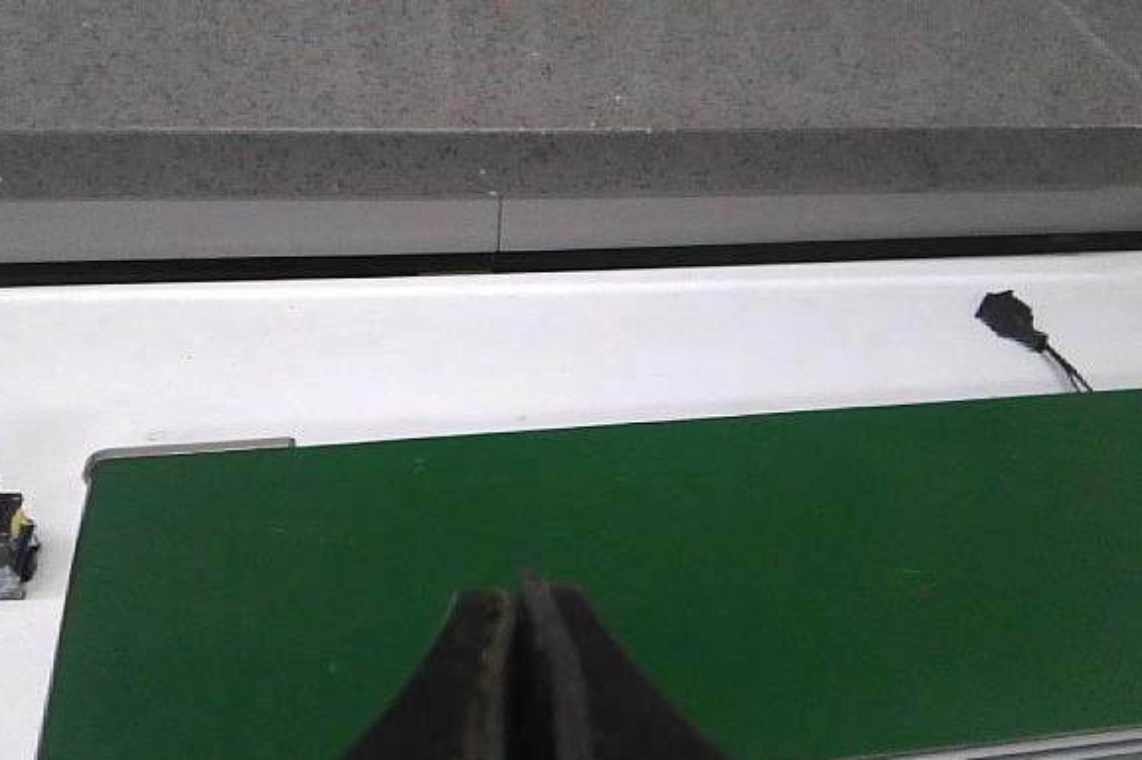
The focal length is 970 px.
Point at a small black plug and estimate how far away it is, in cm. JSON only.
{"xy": [1004, 310], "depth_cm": 55.8}
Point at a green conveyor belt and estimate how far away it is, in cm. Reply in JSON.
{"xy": [858, 581], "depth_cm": 35.6}
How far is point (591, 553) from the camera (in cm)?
35.9
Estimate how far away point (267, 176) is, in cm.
50.8
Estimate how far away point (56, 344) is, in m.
0.513
